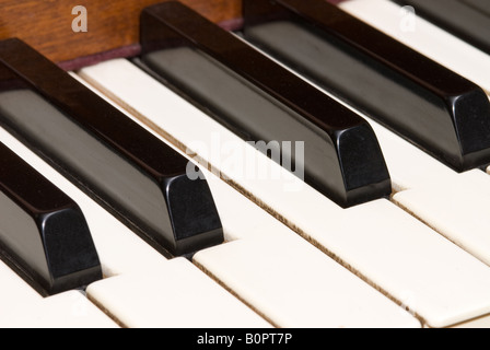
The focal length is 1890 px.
(1) What's the camera depth reading for the surface at [273, 181] (centimetres)? A rough figure will do.
Solution: 36 centimetres, roughly.
(2) the depth at the white piano key @ [300, 286] (centimetres)? A rough figure will do.
Solution: Roughly 33 centimetres from the viewpoint.
(3) The surface at [9, 295] and the surface at [364, 90]: which is further from the camera?
Solution: That's the surface at [364, 90].
(4) Depth of the surface at [353, 124] from the viewer (centimetres)? A rough figure will do.
Solution: The depth is 36 centimetres.
